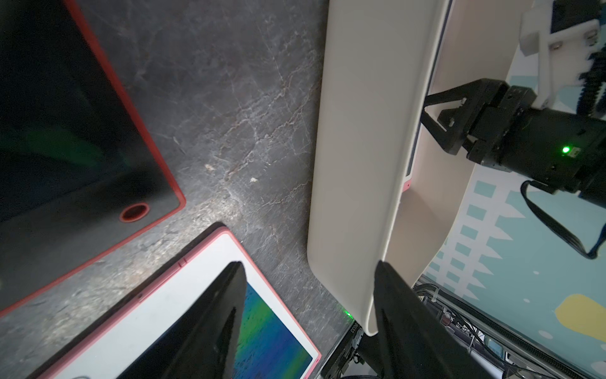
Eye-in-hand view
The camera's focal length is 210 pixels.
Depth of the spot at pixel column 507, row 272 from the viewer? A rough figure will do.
Roughly 49 centimetres.
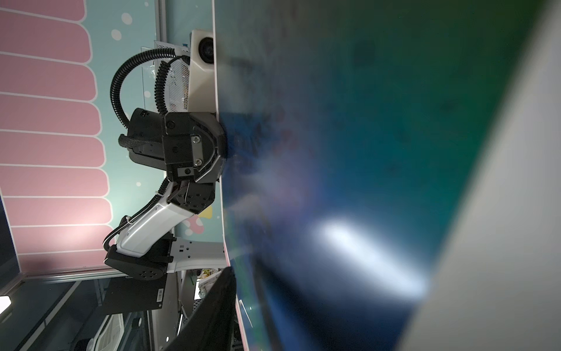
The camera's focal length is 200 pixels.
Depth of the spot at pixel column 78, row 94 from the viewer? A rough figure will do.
Roughly 62 centimetres.
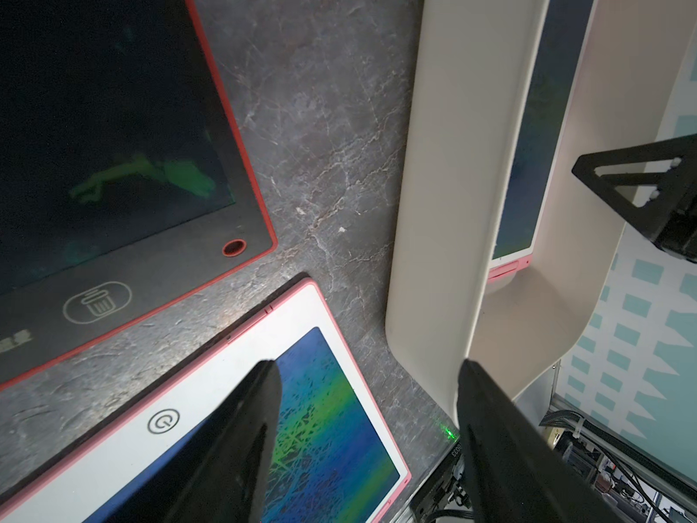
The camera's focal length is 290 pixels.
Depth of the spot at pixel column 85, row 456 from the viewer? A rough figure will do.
Roughly 13 centimetres.
